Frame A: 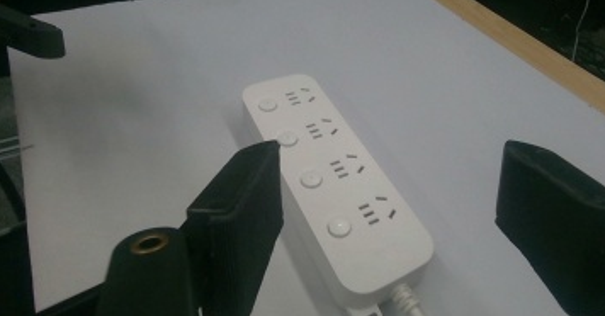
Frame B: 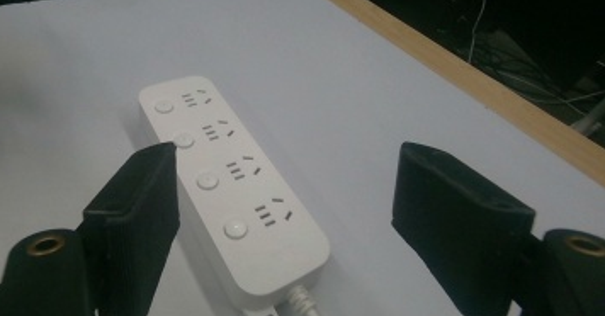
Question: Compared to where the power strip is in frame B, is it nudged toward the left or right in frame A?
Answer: right

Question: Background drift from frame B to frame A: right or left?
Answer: right

